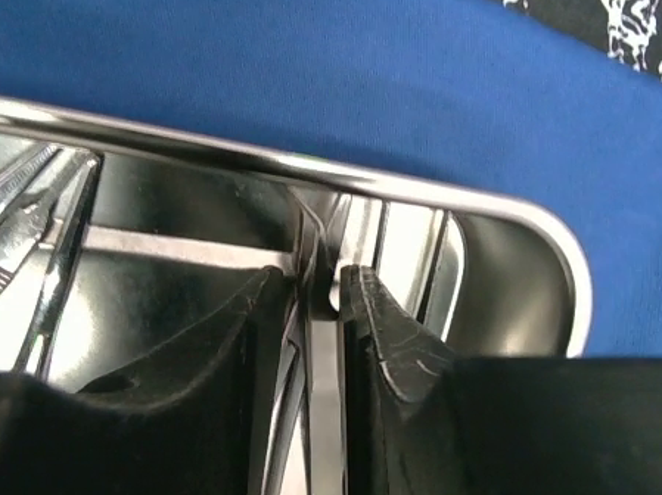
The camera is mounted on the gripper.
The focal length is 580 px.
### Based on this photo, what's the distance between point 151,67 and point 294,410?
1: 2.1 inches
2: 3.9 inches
2: 3.9 inches

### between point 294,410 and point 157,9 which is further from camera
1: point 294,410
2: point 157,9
1: point 294,410

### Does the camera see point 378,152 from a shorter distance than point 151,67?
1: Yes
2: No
2: No

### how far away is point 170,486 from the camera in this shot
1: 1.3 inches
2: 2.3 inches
2: 2.3 inches

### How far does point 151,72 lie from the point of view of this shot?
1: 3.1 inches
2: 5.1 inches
2: 5.1 inches

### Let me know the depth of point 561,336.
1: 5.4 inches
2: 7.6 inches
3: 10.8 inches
1: 5.4 inches

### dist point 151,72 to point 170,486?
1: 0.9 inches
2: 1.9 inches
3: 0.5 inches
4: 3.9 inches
4: 3.9 inches

